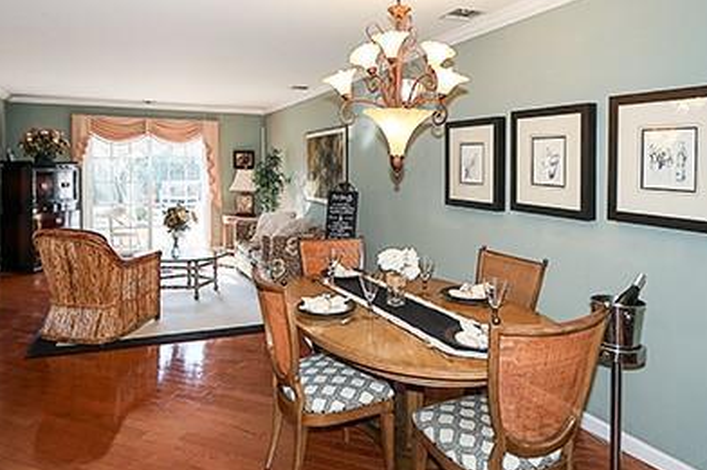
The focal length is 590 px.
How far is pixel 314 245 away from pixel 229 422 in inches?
50.5

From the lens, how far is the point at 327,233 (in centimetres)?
668

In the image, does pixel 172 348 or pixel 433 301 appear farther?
pixel 172 348

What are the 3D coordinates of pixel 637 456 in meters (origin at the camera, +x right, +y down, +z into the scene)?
(1.48, 1.15, 3.14)

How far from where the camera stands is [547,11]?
3633 mm

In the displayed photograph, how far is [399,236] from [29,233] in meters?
5.48

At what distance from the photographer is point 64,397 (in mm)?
3860

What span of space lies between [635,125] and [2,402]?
4.05 metres

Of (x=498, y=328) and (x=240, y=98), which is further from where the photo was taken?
(x=240, y=98)

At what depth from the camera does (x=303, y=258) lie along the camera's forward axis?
13.4ft

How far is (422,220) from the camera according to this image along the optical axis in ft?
17.2

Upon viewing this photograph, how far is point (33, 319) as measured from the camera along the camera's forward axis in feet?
18.9

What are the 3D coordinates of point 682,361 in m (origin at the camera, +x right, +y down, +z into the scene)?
(1.59, 0.61, 2.89)

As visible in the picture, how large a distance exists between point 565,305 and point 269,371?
2121 mm

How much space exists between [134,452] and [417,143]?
3.32m

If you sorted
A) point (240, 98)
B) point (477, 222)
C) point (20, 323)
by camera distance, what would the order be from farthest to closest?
point (240, 98), point (20, 323), point (477, 222)

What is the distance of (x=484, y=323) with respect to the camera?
267cm

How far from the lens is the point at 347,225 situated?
6442 millimetres

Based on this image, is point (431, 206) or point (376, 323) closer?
point (376, 323)

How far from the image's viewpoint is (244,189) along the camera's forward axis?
9.67 meters

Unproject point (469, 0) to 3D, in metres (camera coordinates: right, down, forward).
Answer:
(0.74, -1.49, 3.73)

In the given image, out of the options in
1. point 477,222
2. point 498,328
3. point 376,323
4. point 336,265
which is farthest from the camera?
point 477,222

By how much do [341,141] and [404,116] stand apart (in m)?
4.25
